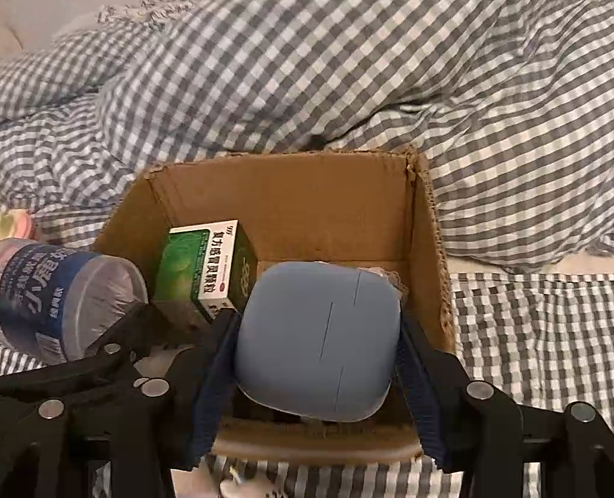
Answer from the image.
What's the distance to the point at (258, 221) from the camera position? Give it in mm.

Roughly 345 millimeters

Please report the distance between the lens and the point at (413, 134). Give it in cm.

Roughly 30.2 centimeters

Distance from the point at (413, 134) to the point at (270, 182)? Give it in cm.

Roughly 13.3 centimeters

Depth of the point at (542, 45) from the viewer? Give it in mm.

Roughly 251 millimeters

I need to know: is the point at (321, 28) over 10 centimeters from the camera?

Yes

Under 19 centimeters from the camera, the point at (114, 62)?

No

